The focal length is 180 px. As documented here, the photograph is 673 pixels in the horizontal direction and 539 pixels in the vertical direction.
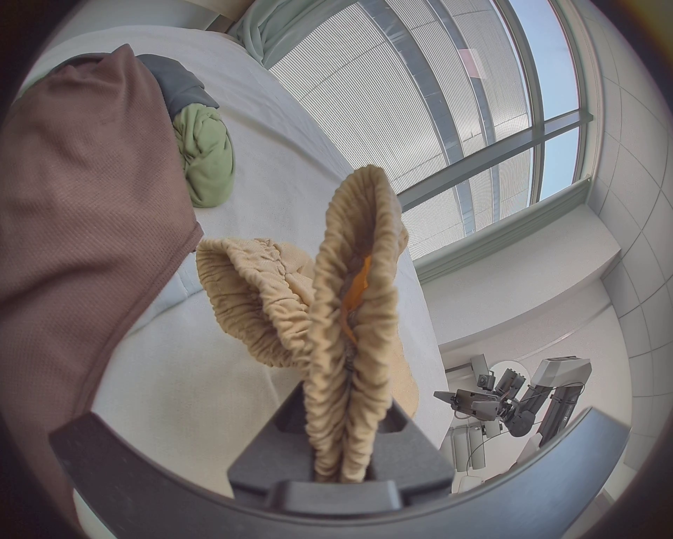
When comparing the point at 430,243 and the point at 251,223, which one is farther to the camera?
the point at 430,243

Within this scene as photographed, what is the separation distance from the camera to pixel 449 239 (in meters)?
1.742

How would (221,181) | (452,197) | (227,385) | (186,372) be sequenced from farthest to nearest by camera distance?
(452,197) > (221,181) > (227,385) > (186,372)

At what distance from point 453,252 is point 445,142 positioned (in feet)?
3.587

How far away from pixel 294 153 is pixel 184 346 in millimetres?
438

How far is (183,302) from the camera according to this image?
11.8 centimetres

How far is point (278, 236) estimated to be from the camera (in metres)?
0.242

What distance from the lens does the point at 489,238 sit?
154.8 cm

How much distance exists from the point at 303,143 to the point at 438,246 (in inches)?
70.40

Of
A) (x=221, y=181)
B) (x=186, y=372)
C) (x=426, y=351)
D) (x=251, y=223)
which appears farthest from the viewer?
(x=426, y=351)

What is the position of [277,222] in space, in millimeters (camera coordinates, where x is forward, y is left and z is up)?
(251, 84, 68)

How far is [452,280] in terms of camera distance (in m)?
1.926

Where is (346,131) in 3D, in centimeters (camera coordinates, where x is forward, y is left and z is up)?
(97.8, -7.1, 87.5)

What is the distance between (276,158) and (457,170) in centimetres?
148.6

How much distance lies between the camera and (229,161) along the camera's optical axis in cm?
17.0

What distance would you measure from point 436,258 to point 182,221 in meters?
2.053

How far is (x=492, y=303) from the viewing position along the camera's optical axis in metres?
1.559

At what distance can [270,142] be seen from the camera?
0.317 m

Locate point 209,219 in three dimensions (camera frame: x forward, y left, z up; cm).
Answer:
(16.4, 13.3, 5.2)

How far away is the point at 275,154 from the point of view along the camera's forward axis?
12.37 inches

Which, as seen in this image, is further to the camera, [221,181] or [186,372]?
[221,181]

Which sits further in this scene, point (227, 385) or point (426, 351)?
point (426, 351)

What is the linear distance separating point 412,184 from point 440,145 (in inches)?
14.64
